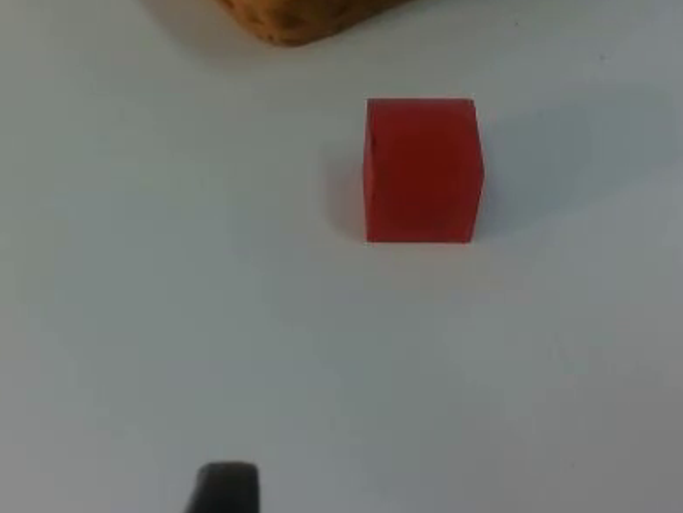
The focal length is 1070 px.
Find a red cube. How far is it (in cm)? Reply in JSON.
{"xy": [424, 166], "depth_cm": 47.4}
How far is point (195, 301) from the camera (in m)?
0.491
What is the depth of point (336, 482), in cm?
43.1
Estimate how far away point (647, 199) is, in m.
0.522
